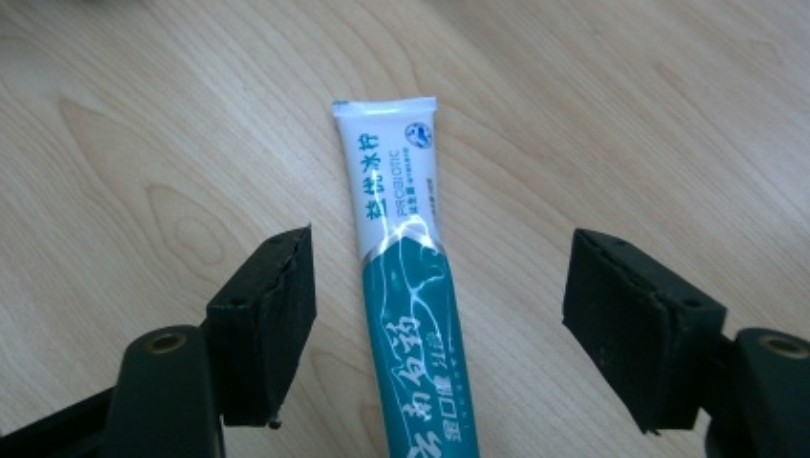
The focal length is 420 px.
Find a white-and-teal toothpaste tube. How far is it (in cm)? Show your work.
Pixel: (386, 128)
Endpoints: (363, 284), (450, 274)
Apparent size = √((450 − 363)² + (284 − 274)²) = 88 px
True size ≈ 3.3 cm
Distance = focal length × true size / apparent size = 420 × 3.3 / 88 = 15.8 cm
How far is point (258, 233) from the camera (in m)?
0.172
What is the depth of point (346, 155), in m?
0.175
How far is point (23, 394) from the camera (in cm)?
14.8
